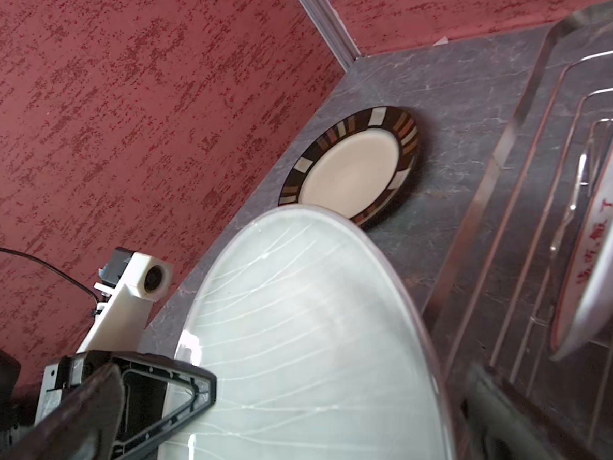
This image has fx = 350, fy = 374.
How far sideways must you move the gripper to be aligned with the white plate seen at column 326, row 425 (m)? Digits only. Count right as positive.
+0.017
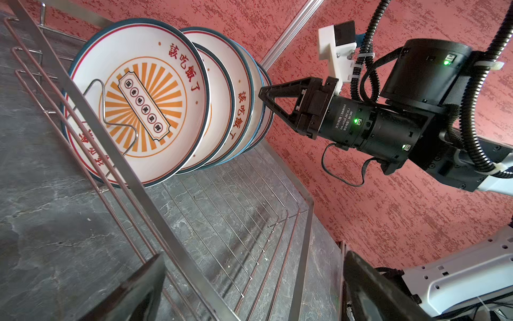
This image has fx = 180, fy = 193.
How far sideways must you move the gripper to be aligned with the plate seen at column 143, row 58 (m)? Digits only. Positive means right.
-0.129
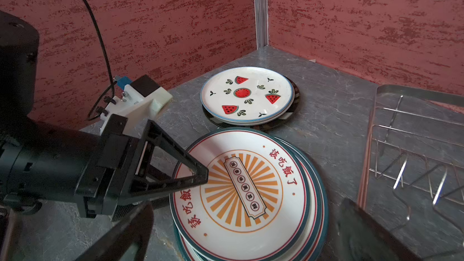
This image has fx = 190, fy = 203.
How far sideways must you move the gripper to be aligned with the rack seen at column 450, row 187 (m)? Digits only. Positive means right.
+0.292
